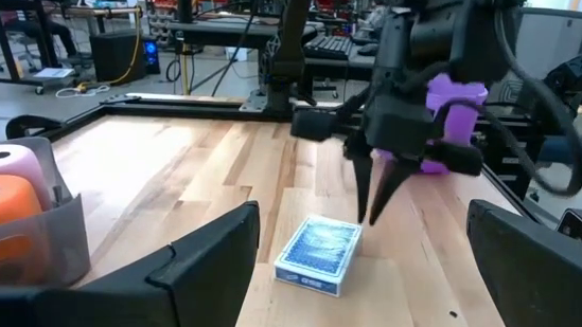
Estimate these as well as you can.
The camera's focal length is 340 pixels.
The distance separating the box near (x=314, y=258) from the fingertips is 24.1cm.
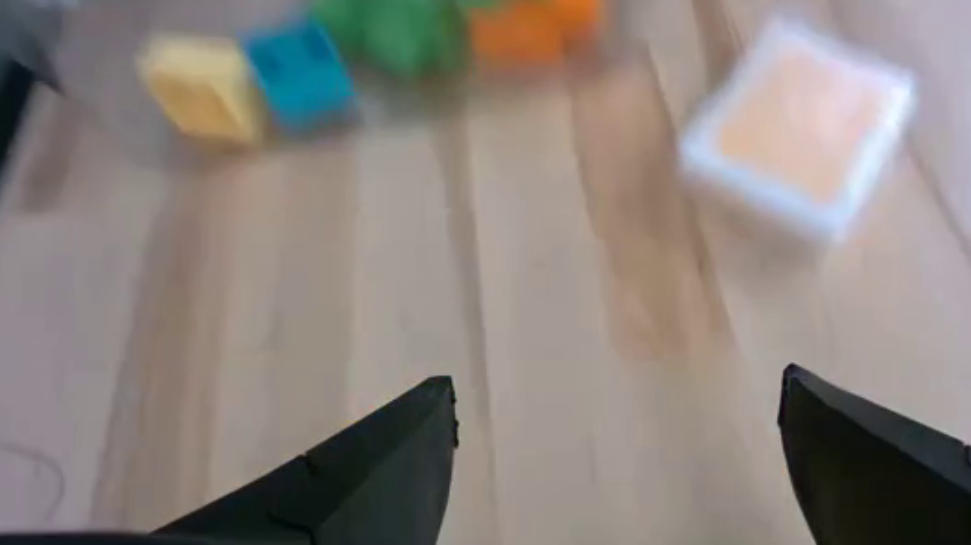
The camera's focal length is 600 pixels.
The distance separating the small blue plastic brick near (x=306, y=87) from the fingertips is 19.8cm.
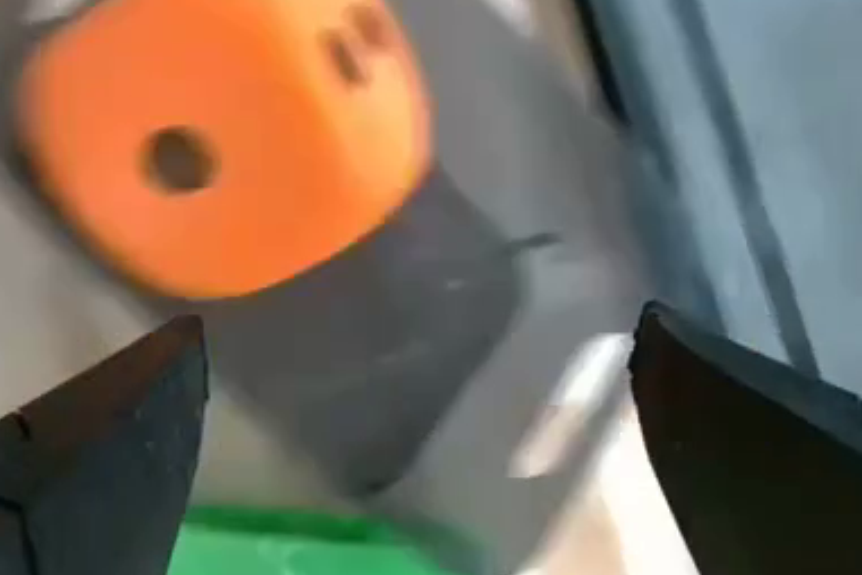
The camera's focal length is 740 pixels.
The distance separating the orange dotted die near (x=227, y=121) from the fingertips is 8.4cm.
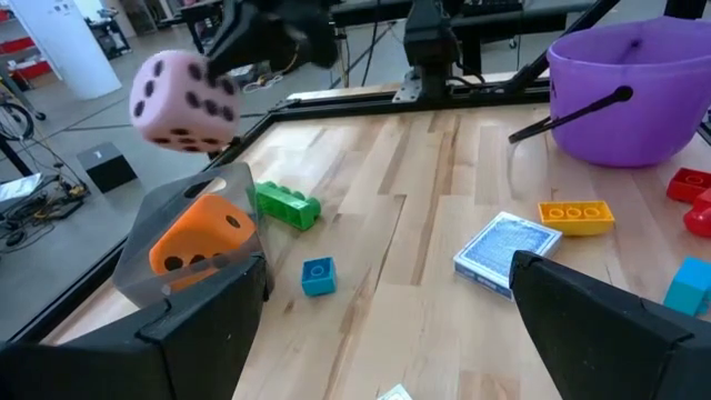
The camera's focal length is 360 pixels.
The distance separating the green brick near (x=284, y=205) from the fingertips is 37.8cm.
